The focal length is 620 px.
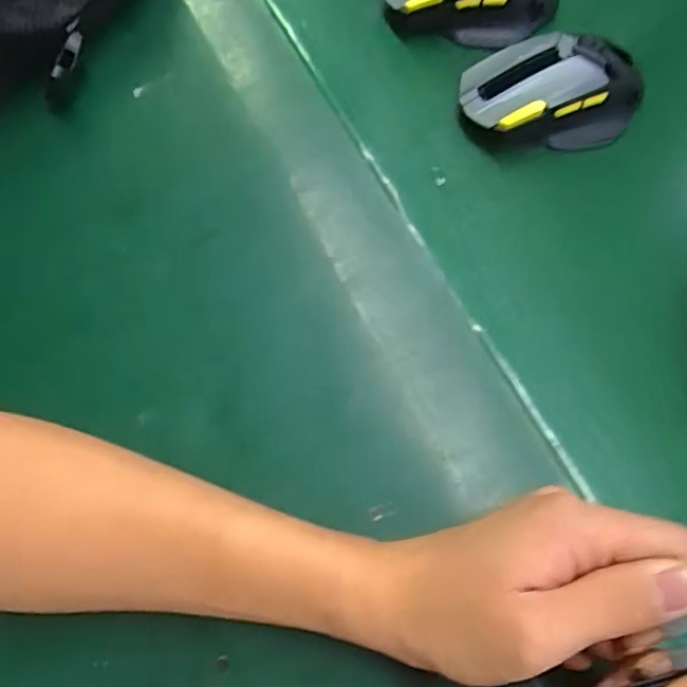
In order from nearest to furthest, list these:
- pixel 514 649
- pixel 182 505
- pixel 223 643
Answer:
pixel 514 649, pixel 182 505, pixel 223 643

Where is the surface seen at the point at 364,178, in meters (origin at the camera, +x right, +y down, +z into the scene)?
(0.013, -0.102, 0.379)

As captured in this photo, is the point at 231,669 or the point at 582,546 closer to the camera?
the point at 582,546

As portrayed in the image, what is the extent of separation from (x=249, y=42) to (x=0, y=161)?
0.181 m

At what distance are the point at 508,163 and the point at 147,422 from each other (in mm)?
256

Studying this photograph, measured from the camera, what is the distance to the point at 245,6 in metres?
0.438

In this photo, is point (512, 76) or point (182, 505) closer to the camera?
point (182, 505)

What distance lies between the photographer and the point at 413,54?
0.416m

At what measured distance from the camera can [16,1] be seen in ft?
1.209

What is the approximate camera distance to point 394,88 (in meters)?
0.412

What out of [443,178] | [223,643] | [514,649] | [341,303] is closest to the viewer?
[514,649]

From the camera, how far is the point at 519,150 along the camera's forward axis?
370 mm

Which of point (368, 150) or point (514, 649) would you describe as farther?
point (368, 150)

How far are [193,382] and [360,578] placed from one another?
14.3cm

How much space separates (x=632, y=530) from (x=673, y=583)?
0.020 meters

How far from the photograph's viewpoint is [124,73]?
40.4 centimetres

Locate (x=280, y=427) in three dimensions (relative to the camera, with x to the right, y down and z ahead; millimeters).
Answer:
(-32, 43, 313)

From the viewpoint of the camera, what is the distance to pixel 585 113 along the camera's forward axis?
14.61 inches

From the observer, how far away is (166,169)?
391mm

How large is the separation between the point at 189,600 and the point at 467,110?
0.312 metres

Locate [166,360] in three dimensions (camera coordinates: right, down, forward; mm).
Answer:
(-96, 9, 334)

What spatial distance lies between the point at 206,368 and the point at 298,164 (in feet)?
0.479

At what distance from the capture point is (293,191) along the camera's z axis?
1.239 ft
